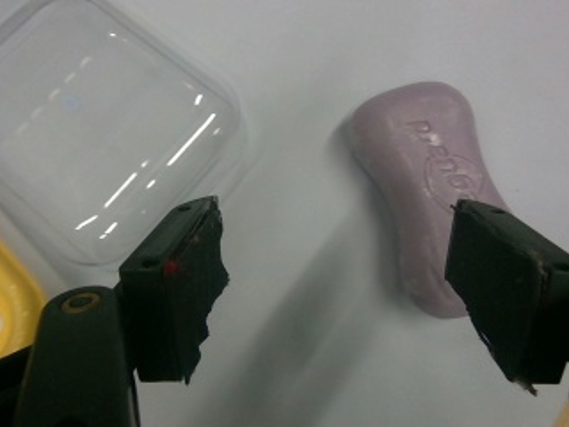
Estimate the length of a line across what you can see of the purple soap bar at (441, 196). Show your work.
Real size: about 3.7 cm
Endpoints: (394, 214), (489, 180)
Size in the image = sqrt((489 - 394)^2 + (214 - 180)^2) = 101 px
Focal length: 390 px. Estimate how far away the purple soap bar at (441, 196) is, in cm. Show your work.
Depth = focal length * real size / size in the image = 390 * 3.7 / 101 = 14.3 cm
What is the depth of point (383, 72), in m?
0.185
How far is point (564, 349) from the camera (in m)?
0.071
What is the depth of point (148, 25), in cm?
19.1
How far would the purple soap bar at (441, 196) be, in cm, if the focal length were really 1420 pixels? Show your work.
Depth = focal length * real size / size in the image = 1420 * 3.7 / 101 = 52.0 cm
